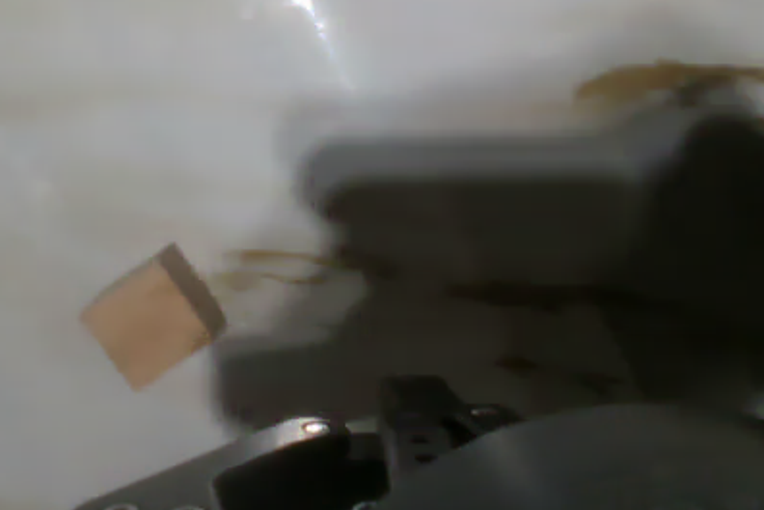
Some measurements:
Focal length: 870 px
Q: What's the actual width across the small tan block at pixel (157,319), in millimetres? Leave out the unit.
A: 41
